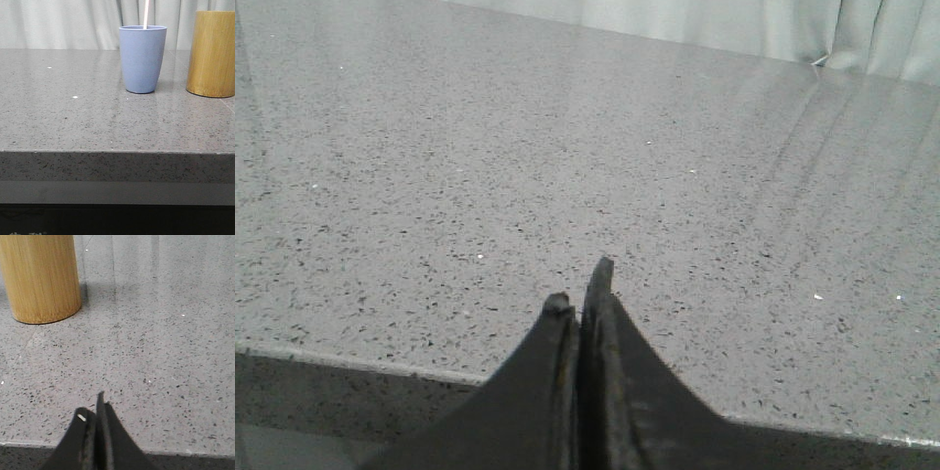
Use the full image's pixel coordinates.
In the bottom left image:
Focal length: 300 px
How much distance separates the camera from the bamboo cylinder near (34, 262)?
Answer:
0.282 meters.
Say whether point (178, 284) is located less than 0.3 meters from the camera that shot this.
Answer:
No.
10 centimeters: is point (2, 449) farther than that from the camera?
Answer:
Yes.
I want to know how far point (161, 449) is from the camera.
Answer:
0.176 meters.
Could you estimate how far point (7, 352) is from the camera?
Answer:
0.273 meters.
